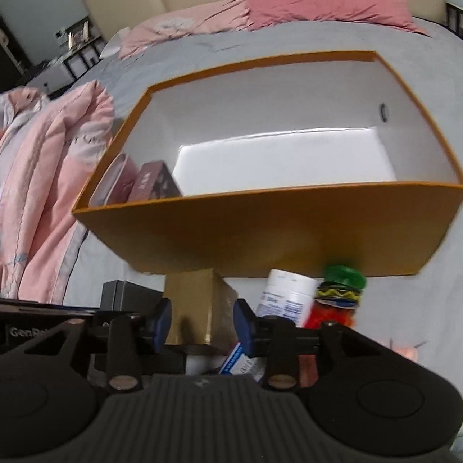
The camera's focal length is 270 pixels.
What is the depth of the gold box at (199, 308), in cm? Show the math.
Physical size ≈ 5.6 cm
Endpoints: (198, 344), (201, 269)
Apparent size = √((201 − 198)² + (344 − 269)²) = 75 px
Distance = focal length × physical size / apparent size = 270 × 5.6 / 75 = 20.2 cm
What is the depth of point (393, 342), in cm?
17.2
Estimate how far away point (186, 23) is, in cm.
87.4
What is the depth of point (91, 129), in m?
0.440
